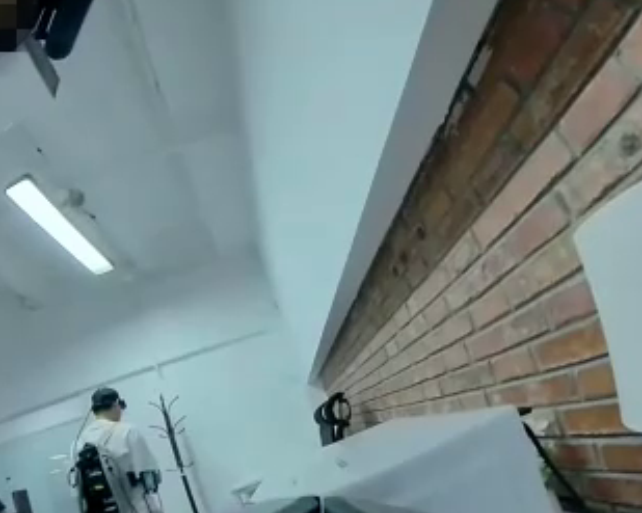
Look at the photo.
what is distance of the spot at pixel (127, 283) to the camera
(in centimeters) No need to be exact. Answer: About 328 cm.
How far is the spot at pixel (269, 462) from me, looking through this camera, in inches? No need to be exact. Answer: The depth is 99 in.
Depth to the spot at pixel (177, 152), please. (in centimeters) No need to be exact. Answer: 225 cm.
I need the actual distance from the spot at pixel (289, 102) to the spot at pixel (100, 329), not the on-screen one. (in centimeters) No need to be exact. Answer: Just about 333 cm.
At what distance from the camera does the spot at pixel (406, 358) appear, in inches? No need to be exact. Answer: It's roughly 38 in from the lens.
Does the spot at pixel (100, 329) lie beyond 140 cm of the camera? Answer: yes
